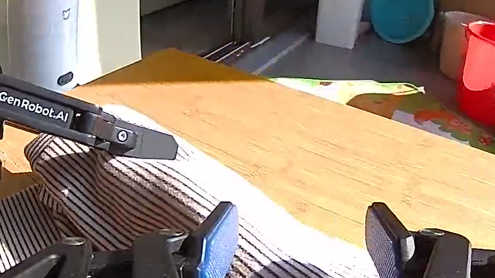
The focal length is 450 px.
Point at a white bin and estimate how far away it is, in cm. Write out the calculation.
Position in the image: (342, 4)
Edge pixels: (318, 0), (362, 9)
Size in the image = sqrt((362 - 318)^2 + (9 - 0)^2) = 45 px
Actual size ≈ 21.6 cm
Depth = focal length * actual size / size in the image = 450 * 21.6 / 45 = 216.0 cm
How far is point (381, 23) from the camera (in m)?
2.35
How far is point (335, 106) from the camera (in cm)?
45.1
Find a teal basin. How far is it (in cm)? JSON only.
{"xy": [402, 10], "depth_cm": 229.3}
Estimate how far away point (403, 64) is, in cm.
205.0
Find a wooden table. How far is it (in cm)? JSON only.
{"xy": [357, 159], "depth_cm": 37.1}
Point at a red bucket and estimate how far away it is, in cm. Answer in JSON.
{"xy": [494, 76], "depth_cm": 151.7}
